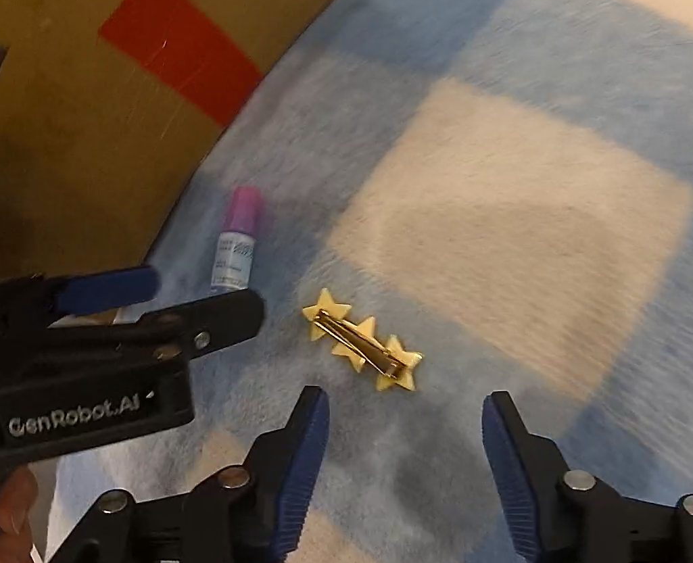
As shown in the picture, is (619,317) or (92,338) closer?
(92,338)

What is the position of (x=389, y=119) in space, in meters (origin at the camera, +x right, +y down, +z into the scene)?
(0.019, -0.079, 0.193)

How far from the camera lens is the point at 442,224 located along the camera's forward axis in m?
0.169

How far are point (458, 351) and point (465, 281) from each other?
28 mm

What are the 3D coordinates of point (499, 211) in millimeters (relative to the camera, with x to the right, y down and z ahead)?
(62, -29, 159)

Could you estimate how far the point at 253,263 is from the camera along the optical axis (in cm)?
20.8

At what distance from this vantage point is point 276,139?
22.1 centimetres

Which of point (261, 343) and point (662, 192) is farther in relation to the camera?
point (261, 343)

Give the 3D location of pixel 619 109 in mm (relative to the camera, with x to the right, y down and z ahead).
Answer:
(118, -78, 144)

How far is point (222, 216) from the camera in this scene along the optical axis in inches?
8.86

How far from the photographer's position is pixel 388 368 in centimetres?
16.2

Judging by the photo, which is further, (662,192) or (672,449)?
(662,192)

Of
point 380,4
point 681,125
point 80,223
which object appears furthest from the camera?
point 380,4

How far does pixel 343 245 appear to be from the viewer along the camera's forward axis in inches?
7.38

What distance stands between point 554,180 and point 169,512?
17.2 centimetres

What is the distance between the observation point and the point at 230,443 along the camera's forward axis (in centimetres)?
19.3

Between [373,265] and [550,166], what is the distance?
0.285ft

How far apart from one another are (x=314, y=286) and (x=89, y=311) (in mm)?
111

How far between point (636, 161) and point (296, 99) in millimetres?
180

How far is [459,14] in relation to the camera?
0.191 metres

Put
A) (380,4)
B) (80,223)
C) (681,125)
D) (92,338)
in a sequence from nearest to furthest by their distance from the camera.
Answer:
1. (92,338)
2. (681,125)
3. (80,223)
4. (380,4)

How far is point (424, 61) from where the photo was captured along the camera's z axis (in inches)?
7.57

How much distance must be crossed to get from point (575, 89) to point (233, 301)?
0.172 m
